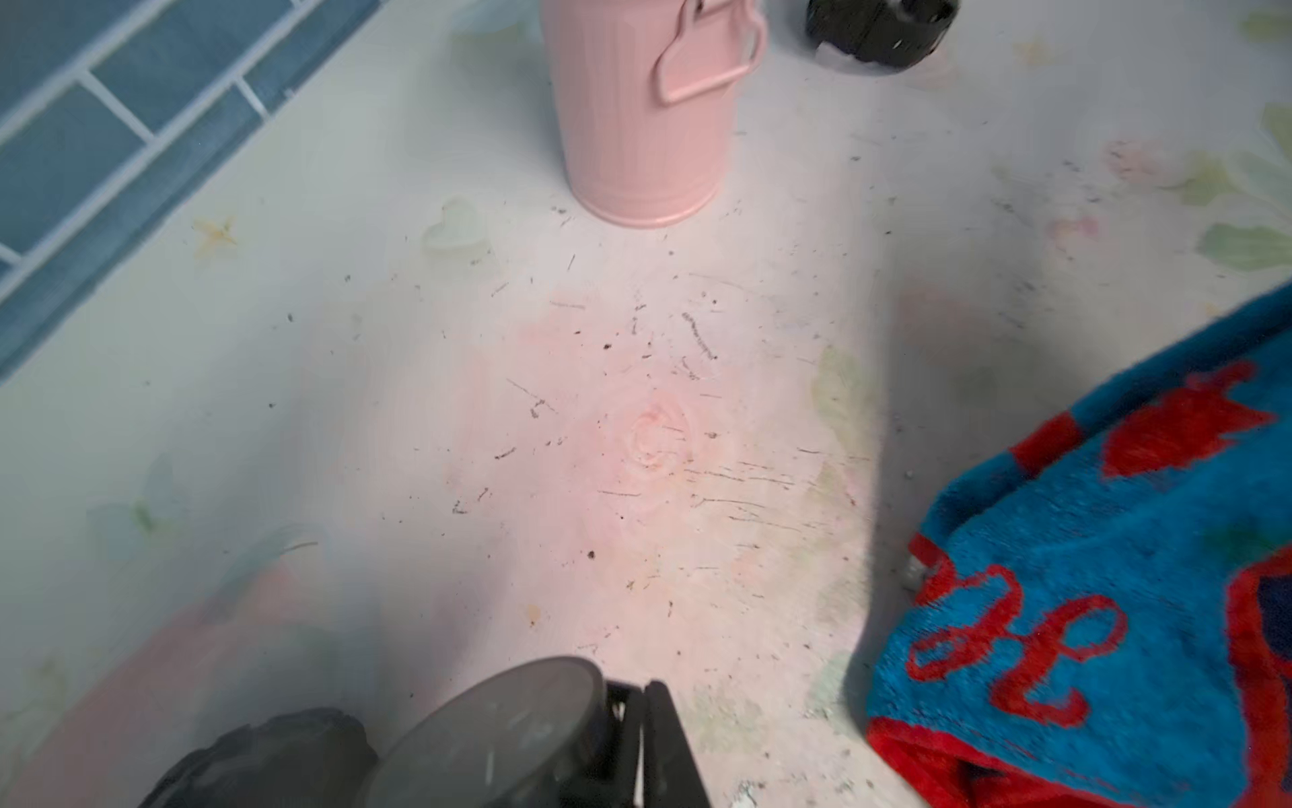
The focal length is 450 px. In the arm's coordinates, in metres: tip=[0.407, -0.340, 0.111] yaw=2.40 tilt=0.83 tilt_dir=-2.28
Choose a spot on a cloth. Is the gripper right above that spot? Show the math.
Cloth: at (1083, 671)
Going straight down, the gripper lands at: (640, 654)
Error right in the image ≈ 0.157 m
Error up in the image ≈ -0.004 m
Image right, in the arm's axes = (cos(yaw), sin(yaw)) = (cos(2.40), sin(2.40)) = (-0.737, 0.675)
Image up, in the arm's axes = (-sin(yaw), cos(yaw)) = (-0.675, -0.737)
Move = error right × image right + error up × image up = 0.157 × (-0.737, 0.675) + (-0.004) × (-0.675, -0.737) = (-0.113, 0.109) m
Goal = tip + move = (0.407, -0.340) + (-0.113, 0.109) = (0.294, -0.231) m
Length of the move = √((-0.113)² + 0.109²) = 0.157 m
Lined up (within 0.02 m)? 0.157 ≥ 0.02, so no
